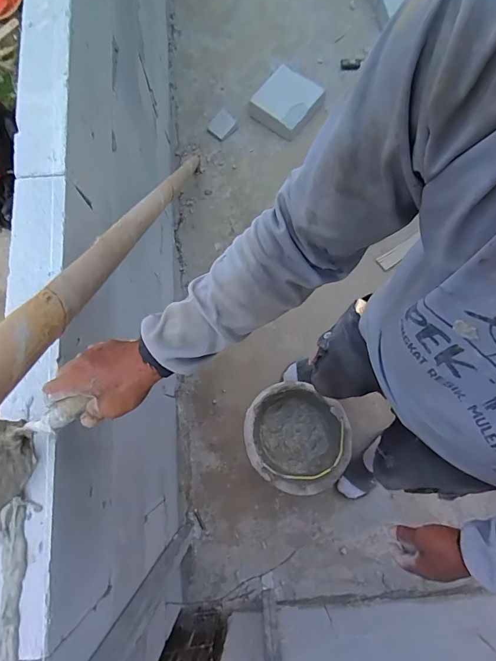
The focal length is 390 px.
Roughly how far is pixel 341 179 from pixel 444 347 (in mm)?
157

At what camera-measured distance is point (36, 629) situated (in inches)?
17.18

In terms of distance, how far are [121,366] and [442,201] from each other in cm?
31.2

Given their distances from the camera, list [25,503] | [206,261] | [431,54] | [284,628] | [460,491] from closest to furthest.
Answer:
[431,54] < [25,503] < [460,491] < [284,628] < [206,261]

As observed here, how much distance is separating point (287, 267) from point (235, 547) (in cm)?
110.2

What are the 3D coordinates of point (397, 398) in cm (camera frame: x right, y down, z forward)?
(19.9, 9.1, 52.0)

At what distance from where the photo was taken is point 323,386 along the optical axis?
0.848 metres

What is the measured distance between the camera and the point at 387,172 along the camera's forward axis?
10.11 inches

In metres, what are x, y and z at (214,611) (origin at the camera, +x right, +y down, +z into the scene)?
(-0.097, 0.821, 1.132)

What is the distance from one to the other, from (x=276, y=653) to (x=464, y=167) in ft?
3.304

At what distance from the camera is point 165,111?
1.564 metres

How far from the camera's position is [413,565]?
515 millimetres

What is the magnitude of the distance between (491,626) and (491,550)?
819 mm

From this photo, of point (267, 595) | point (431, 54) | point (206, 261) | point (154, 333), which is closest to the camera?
point (431, 54)

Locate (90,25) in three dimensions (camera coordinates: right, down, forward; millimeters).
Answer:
(-404, -780, 1021)

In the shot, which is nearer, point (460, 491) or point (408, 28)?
point (408, 28)

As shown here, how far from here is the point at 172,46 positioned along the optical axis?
1.648 m

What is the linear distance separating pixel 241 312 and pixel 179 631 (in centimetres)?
117.9

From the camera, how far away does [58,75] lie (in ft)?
2.021

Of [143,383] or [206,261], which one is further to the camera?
[206,261]

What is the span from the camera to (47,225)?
0.556 metres

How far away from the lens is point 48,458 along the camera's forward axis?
1.567 feet

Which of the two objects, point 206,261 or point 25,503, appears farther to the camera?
point 206,261
